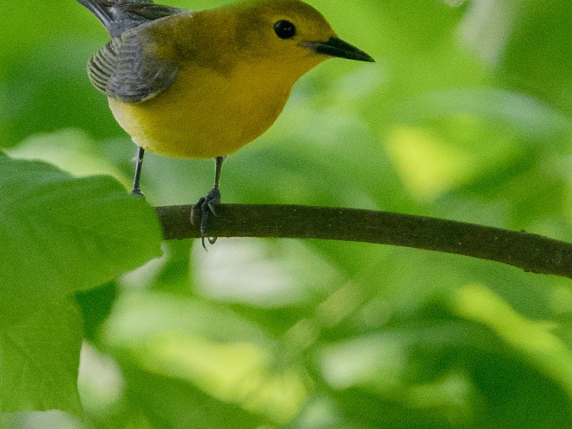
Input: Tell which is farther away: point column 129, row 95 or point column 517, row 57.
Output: Point column 129, row 95 is the more distant one.
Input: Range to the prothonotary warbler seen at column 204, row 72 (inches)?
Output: Approximately 16.9 in.
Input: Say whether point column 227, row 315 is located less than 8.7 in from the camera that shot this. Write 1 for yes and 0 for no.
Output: 0
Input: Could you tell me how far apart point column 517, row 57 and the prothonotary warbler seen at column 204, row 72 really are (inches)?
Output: It's about 4.3 in.
